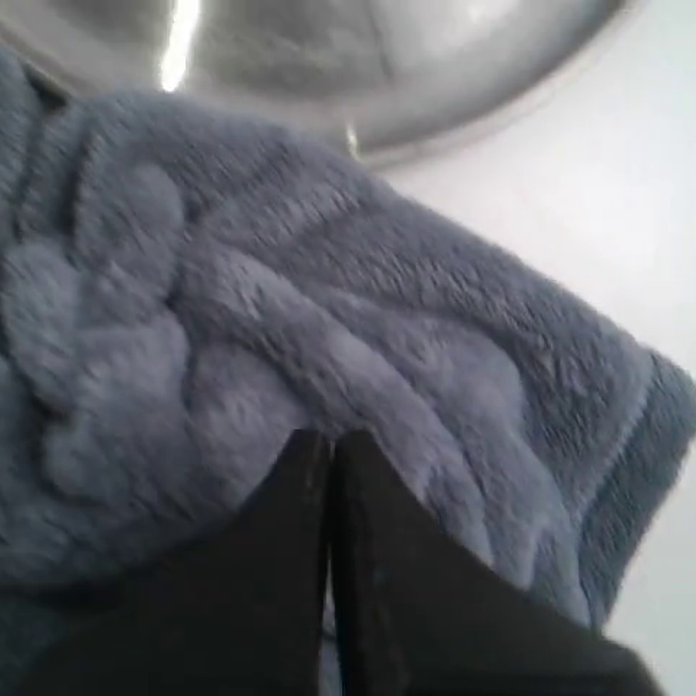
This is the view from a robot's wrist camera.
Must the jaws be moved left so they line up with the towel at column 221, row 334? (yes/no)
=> yes
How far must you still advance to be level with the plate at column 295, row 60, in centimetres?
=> 13.0
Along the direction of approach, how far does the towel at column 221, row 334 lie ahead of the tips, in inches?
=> 2.3
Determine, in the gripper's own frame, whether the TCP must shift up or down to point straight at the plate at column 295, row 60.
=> up
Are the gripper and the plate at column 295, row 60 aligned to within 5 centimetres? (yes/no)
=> no
